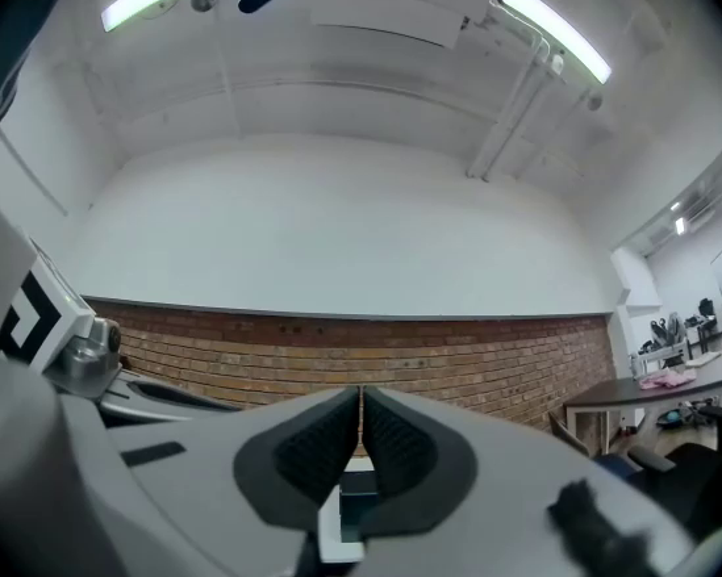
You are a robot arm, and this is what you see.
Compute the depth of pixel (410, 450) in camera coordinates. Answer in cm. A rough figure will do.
About 6 cm.
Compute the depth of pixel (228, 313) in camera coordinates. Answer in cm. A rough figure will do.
About 97 cm.
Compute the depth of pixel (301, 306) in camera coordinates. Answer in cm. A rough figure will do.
About 91 cm.
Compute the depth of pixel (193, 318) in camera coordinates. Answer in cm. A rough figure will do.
About 93 cm.
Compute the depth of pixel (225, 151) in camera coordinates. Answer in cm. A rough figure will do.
About 137 cm.
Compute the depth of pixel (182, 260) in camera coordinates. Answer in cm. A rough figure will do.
About 92 cm.
